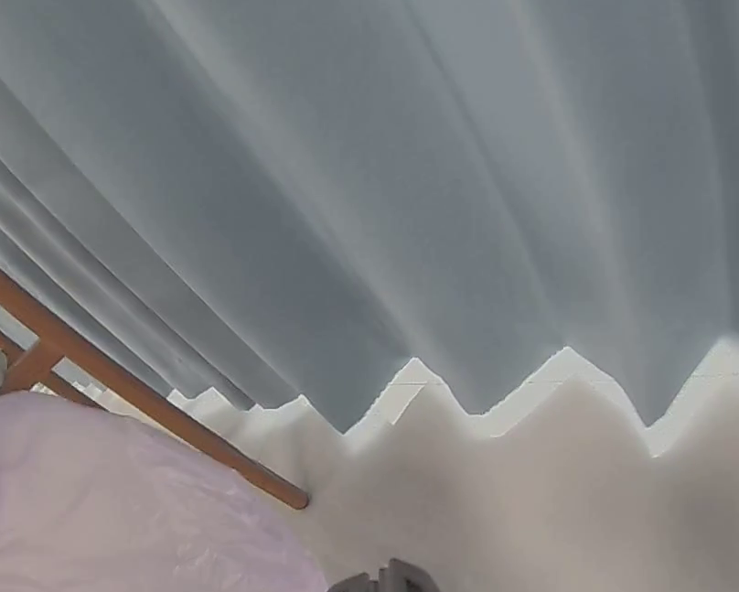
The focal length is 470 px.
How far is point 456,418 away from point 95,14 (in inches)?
23.19

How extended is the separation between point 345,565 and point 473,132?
49.2 centimetres

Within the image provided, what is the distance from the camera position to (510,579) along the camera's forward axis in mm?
399

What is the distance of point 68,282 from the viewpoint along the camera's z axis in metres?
0.718

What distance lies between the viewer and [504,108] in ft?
0.986

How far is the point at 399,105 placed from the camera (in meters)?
0.350

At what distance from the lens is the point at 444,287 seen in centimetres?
44.5

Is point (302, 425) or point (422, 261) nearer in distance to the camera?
point (422, 261)

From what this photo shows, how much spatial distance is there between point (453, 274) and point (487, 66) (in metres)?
0.202

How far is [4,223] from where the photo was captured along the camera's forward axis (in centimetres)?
62.9

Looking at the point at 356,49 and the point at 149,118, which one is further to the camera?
the point at 149,118

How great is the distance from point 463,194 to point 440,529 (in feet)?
1.156

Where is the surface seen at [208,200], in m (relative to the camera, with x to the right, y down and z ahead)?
(-0.163, -0.098, 0.470)

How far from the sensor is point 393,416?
0.647 m

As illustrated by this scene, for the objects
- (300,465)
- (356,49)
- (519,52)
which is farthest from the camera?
(300,465)

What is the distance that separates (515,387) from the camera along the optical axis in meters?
0.540

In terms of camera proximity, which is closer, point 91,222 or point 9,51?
point 9,51

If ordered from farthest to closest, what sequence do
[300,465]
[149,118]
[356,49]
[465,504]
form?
[300,465], [465,504], [149,118], [356,49]

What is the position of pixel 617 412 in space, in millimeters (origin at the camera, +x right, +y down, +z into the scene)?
(269, 122, 465)

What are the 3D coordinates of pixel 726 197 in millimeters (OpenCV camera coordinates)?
(282, -84, 319)

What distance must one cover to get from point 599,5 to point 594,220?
127 mm

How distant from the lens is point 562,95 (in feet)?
0.787

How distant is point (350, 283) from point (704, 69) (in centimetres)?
42.4
